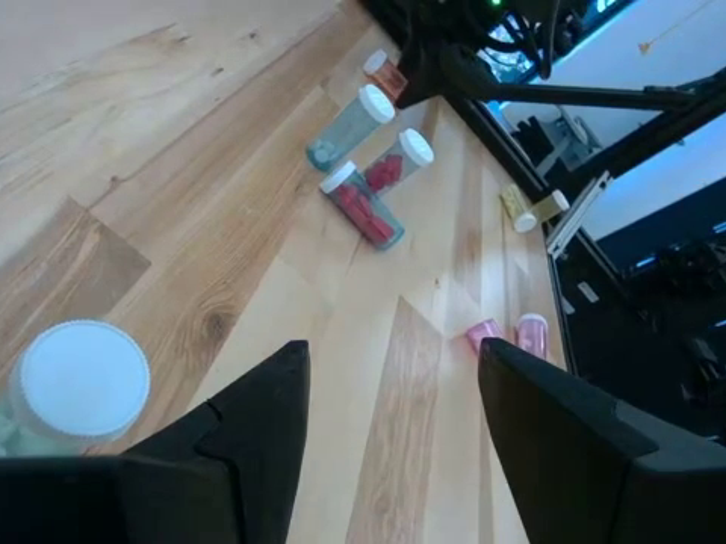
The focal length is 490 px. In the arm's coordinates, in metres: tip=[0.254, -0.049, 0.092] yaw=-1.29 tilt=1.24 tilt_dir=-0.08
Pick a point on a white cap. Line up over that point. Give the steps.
White cap: pixel (372, 98)
Spot straight below the gripper: (160, 482)
Error right in the image ≈ 0.043 m
Error up in the image ≈ 0.227 m
Image right, in the arm's axes = (cos(yaw), sin(yaw)) = (cos(-1.29), sin(-1.29)) = (0.277, -0.961)
Image up, in the arm's axes = (-sin(yaw), cos(yaw)) = (0.961, 0.277)
Move = error right · image right + error up · image up = 0.043 · (0.277, -0.961) + 0.227 · (0.961, 0.277) = (0.230, 0.022) m
Target = tip + move = (0.254, -0.049) + (0.230, 0.022) = (0.484, -0.027) m
Distance to move = √(0.230² + 0.022²) = 0.231 m
Already lined up (within 0.02 m)? 0.231 ≥ 0.02, so no
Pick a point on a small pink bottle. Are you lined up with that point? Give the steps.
Small pink bottle: pixel (531, 325)
Spot straight below the gripper: (160, 482)
Error right in the image ≈ 0.287 m
Error up in the image ≈ 0.200 m
Image right, in the arm's axes = (cos(yaw), sin(yaw)) = (cos(-1.29), sin(-1.29)) = (0.277, -0.961)
Image up, in the arm's axes = (-sin(yaw), cos(yaw)) = (0.961, 0.277)
Move = error right · image right + error up · image up = 0.287 · (0.277, -0.961) + 0.200 · (0.961, 0.277) = (0.272, -0.220) m
Target = tip + move = (0.254, -0.049) + (0.272, -0.220) = (0.526, -0.269) m
Distance to move = √(0.272² + (-0.220)²) = 0.350 m
Lined up (within 0.02 m)? 0.350 ≥ 0.02, so no
